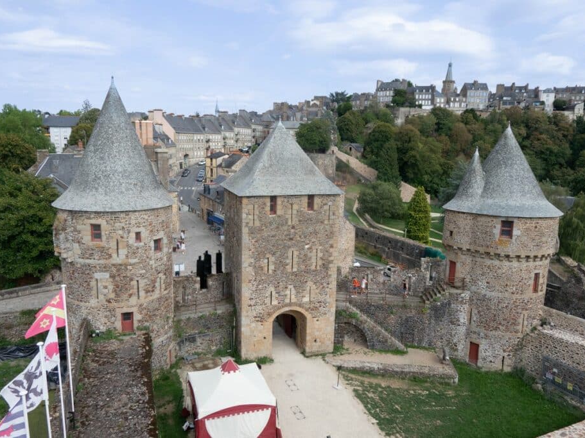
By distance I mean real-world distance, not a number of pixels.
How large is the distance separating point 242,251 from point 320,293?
160 inches

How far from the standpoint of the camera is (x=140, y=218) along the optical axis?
15716 mm

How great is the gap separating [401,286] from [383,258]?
12793 mm

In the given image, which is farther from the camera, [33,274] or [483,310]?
[33,274]

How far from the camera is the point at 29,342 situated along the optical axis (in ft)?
69.2

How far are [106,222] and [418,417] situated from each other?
13217mm

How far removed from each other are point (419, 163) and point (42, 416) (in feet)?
182

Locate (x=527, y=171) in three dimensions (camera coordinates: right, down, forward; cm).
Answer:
(1047, -212, 1999)

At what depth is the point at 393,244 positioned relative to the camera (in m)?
34.6

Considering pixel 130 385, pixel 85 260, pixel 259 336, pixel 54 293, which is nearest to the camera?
pixel 130 385

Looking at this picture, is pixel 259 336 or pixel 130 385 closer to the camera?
pixel 130 385

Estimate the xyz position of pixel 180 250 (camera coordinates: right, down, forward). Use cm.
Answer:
(-860, 241, 3386)

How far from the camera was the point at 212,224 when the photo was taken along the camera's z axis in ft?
143

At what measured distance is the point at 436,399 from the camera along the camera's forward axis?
57.8 feet

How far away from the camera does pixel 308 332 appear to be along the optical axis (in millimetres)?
19530

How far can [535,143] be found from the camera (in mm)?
67433

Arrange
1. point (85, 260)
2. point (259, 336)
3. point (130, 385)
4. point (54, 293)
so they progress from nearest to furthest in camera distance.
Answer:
point (130, 385) → point (85, 260) → point (259, 336) → point (54, 293)

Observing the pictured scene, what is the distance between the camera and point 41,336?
842 inches

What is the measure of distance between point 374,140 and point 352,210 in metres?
19.4

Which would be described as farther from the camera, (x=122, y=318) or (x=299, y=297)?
(x=299, y=297)

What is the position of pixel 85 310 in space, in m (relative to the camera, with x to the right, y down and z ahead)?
(-7.46, 3.30, 15.87)

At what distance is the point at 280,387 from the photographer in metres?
17.2

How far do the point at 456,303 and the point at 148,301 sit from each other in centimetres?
1367
